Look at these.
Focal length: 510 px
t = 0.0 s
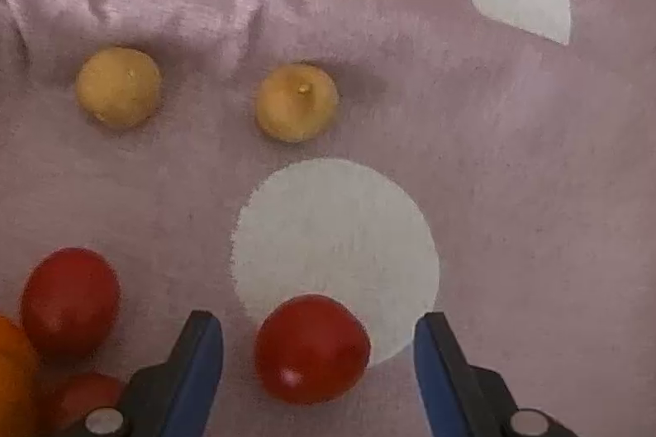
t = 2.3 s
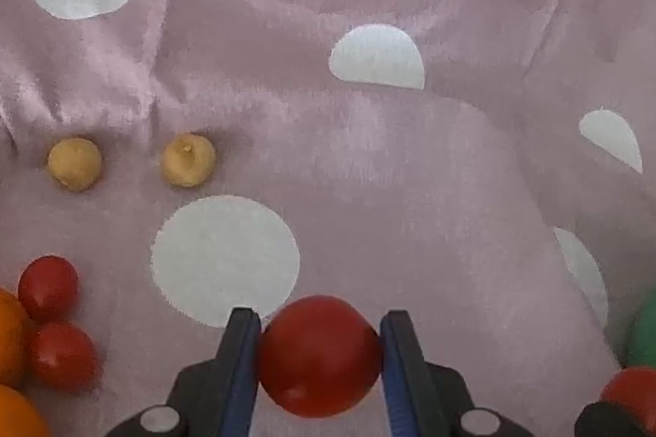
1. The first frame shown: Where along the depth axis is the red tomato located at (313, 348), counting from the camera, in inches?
4.7 in
